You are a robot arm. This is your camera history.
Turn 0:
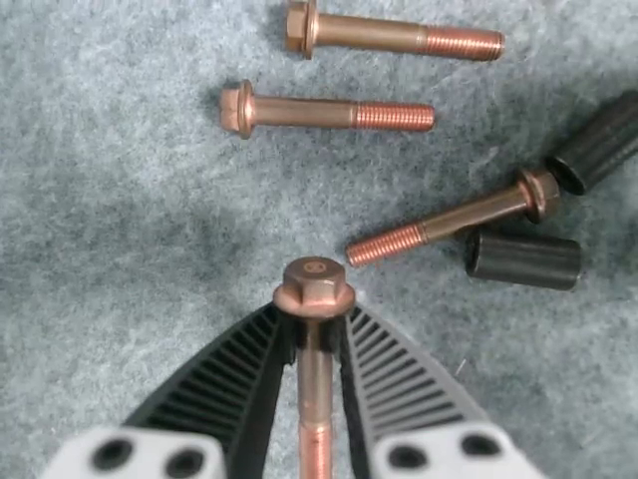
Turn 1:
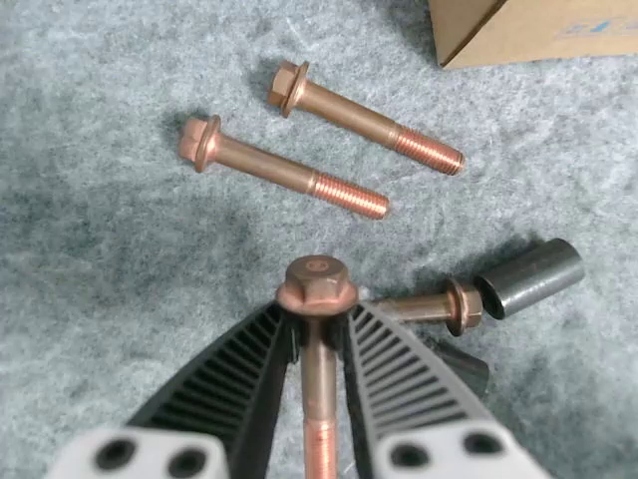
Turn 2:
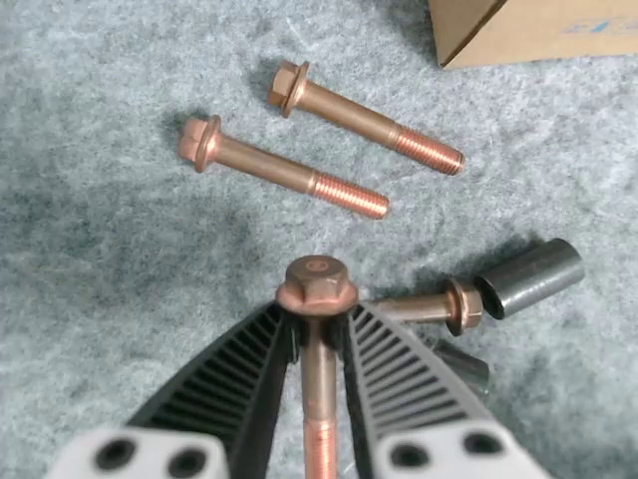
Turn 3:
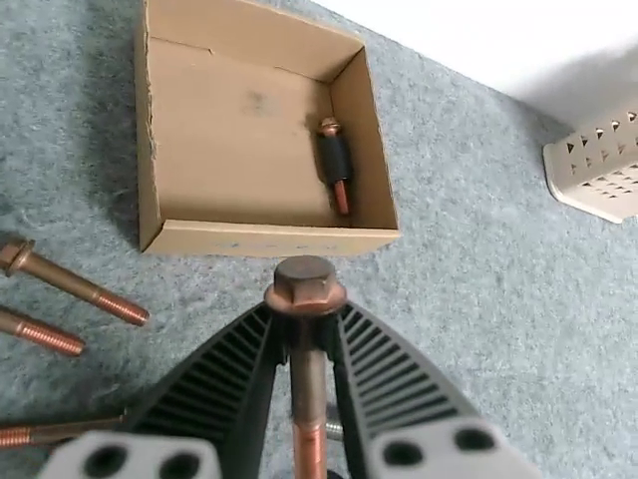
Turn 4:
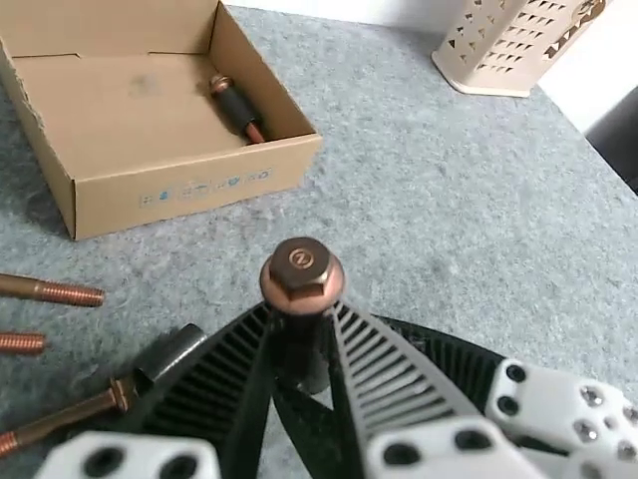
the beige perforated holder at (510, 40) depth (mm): 471
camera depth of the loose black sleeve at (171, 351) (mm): 210
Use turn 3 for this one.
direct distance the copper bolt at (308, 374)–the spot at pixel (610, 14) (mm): 469
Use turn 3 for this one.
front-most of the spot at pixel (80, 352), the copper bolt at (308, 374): copper bolt at (308, 374)
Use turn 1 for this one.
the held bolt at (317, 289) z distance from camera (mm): 111
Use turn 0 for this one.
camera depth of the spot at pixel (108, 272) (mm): 177
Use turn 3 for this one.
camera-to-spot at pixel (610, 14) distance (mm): 414
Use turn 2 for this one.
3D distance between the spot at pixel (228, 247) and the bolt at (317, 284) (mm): 59
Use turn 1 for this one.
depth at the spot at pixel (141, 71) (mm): 160
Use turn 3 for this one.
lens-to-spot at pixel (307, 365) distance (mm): 121
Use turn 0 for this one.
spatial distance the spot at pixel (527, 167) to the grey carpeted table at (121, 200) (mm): 153
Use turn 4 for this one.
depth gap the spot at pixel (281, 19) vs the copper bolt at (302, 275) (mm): 333
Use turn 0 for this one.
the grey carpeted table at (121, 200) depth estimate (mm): 174
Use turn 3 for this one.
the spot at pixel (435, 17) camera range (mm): 414
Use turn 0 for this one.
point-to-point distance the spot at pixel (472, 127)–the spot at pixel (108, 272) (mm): 149
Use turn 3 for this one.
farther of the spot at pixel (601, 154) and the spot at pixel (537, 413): spot at pixel (601, 154)
